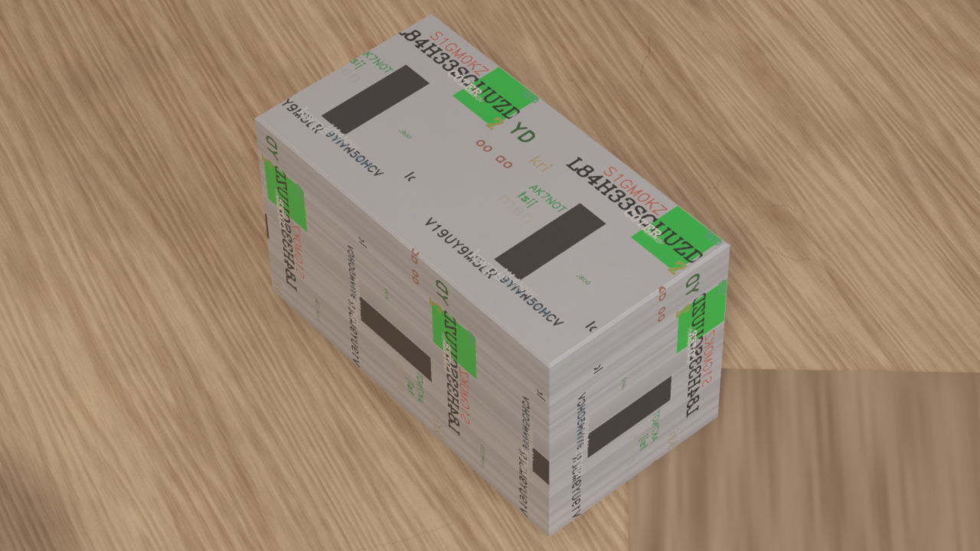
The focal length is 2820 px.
Q1. Is the spot at pixel (x=561, y=402) further away from the camera than the spot at pixel (x=720, y=207)?
A1. no

Q2. camera to the box at (x=494, y=269) distance pls
Give it in millimetres. Tell me briefly.
A2. That's 765 mm.

Q3. the depth at the spot at pixel (x=272, y=241) in millimetres? Tell me briefly.
A3. Roughly 842 mm from the viewpoint.

Q4. Quick one: depth of the spot at pixel (x=550, y=221) in millimetres? Tell me briefly.
A4. 777 mm or so.

Q5. i need the depth for the spot at pixel (x=157, y=329)
Give it in millimetres. Tell me briefly.
A5. About 853 mm from the camera.

Q6. Range to the spot at pixel (x=838, y=451) in millimetres? Tell me briefly.
A6. 817 mm, roughly.

